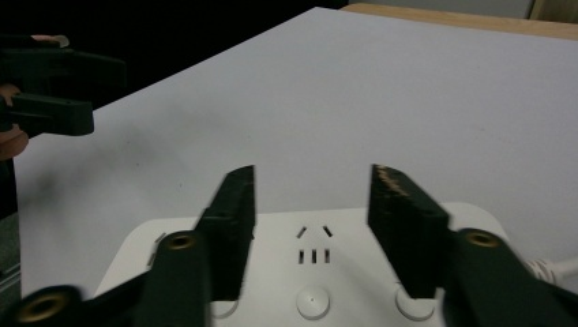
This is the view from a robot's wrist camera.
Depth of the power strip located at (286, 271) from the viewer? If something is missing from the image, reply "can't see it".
Roughly 13.9 centimetres.

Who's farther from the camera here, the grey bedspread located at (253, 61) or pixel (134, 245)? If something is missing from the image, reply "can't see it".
can't see it

